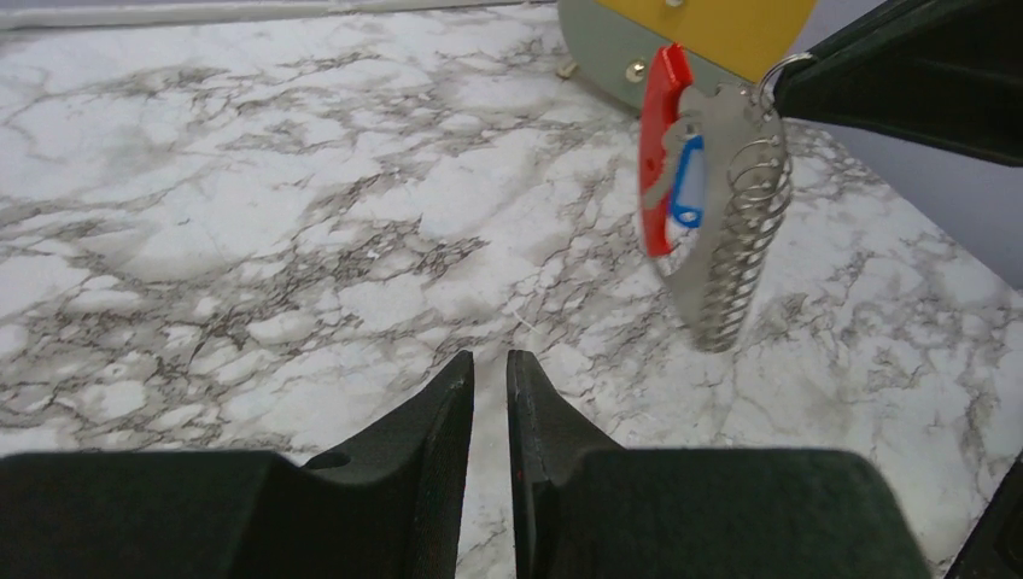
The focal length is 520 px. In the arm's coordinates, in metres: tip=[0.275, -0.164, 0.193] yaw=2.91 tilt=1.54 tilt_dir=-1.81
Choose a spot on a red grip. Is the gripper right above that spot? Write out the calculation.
Red grip: pixel (670, 75)
Spot straight below the gripper: (413, 523)
Error right in the image ≈ 0.068 m
Error up in the image ≈ 0.132 m
Image right, in the arm's axes = (cos(yaw), sin(yaw)) = (cos(2.91), sin(2.91)) = (-0.973, 0.230)
Image up, in the arm's axes = (-sin(yaw), cos(yaw)) = (-0.230, -0.973)
Move = error right · image right + error up · image up = 0.068 · (-0.973, 0.230) + 0.132 · (-0.230, -0.973) = (-0.097, -0.113) m
Target = tip + move = (0.275, -0.164) + (-0.097, -0.113) = (0.178, -0.277) m
Distance to move = √((-0.097)² + (-0.113)²) = 0.149 m
Lined up (within 0.02 m)? 0.149 ≥ 0.02, so no
